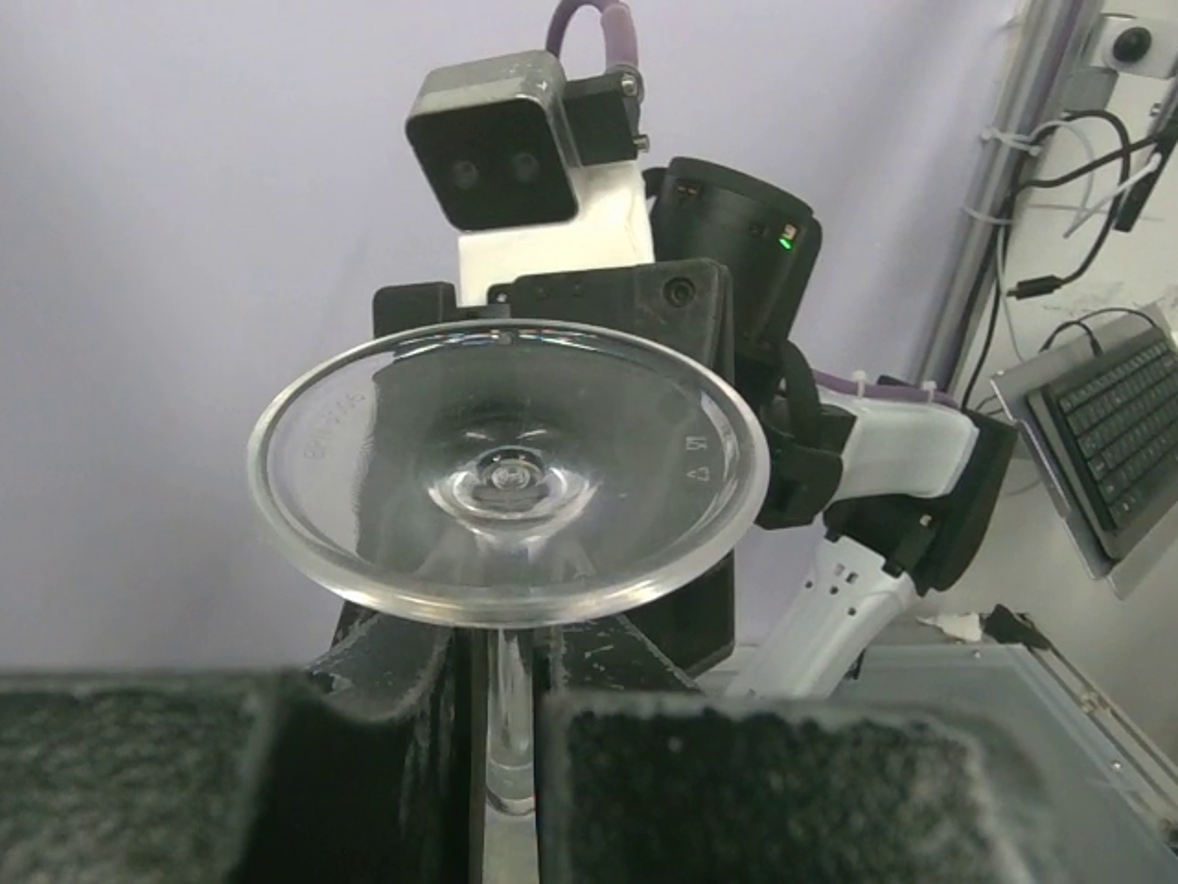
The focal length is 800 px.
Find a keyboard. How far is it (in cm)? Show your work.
Position in the image: (1118, 413)
Endpoints: (1091, 361), (1171, 504)
Size in the image = √((1171 - 1091)² + (504 - 361)²) = 164 px
Real size ≈ 13.9 cm
Depth = focal length · real size / size in the image = 800 · 13.9 / 164 = 67.8 cm
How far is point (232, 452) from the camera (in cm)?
67.9
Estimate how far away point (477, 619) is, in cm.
8.6
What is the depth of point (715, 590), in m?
0.211
